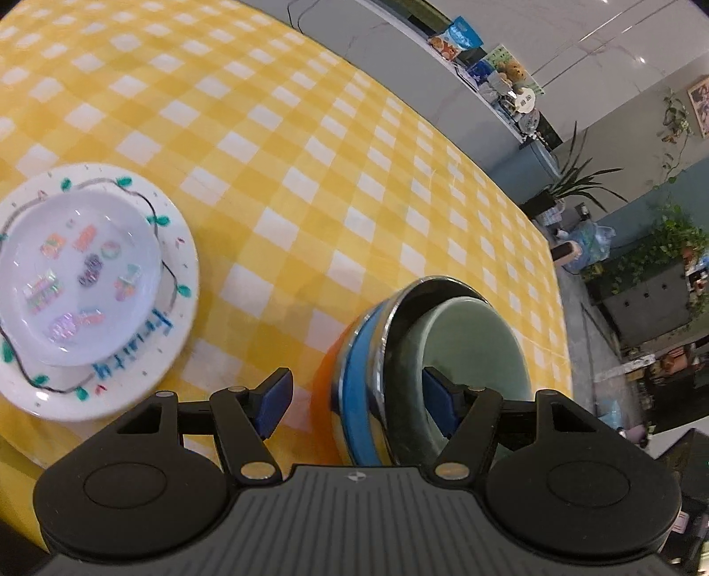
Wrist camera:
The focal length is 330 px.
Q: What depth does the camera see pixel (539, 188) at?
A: 1.42 meters
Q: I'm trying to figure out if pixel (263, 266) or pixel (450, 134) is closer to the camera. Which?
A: Pixel (263, 266)
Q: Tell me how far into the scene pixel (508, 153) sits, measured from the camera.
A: 1.51 meters
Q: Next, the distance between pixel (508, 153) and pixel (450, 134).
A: 0.33 meters
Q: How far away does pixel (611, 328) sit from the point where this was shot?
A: 2.49 meters
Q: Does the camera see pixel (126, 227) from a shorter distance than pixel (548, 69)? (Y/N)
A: Y
